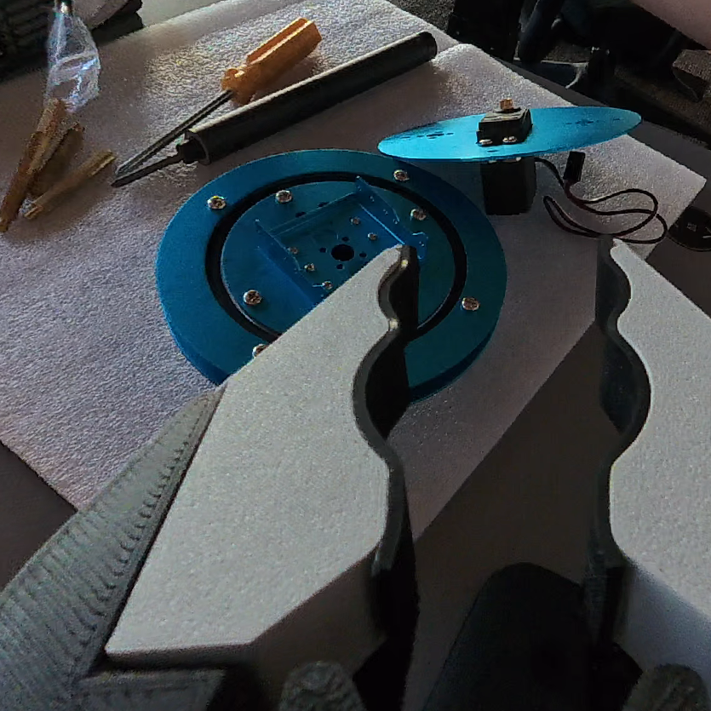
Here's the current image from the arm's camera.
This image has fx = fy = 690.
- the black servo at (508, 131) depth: 27 cm
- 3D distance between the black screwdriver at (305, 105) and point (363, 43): 9 cm
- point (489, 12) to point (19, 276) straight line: 68 cm
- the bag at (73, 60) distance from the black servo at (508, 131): 18 cm
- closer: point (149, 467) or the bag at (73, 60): point (149, 467)
